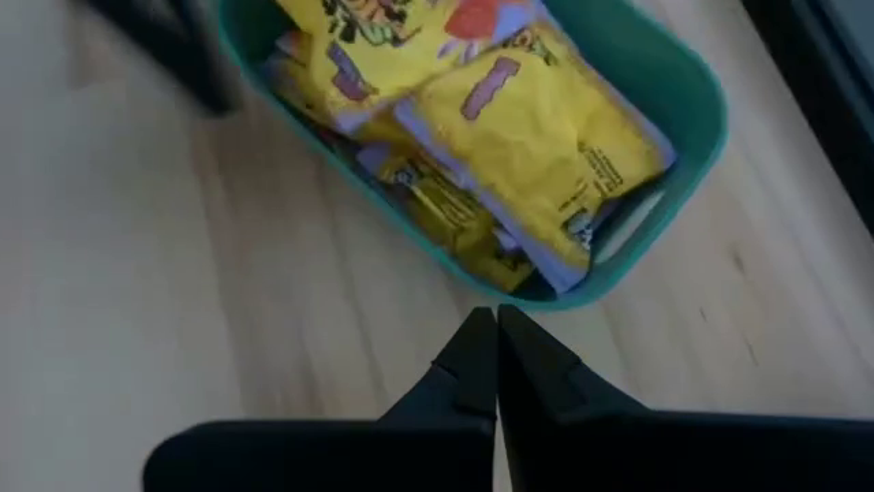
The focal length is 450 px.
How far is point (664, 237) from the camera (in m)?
0.191
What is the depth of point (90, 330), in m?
0.170
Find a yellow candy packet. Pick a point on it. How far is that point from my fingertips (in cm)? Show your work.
Where the fingertips would meet: at (484, 324), depth: about 10.9 cm
Yellow candy packet: at (520, 118), depth: about 13.4 cm
Ahead = object depth - fingertip depth = 13.4 - 10.9 = 2.5 cm
Right of the fingertips: about 1.3 cm
Down from the fingertips: about -5.8 cm
Distance = sqrt(ahead^2 + right^2 + down^2) = sqrt(2.5^2 + 1.3^2 + (-5.8)^2) = 6.4 cm
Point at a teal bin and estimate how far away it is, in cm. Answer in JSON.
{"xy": [653, 69], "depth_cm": 15.6}
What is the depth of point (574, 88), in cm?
14.4
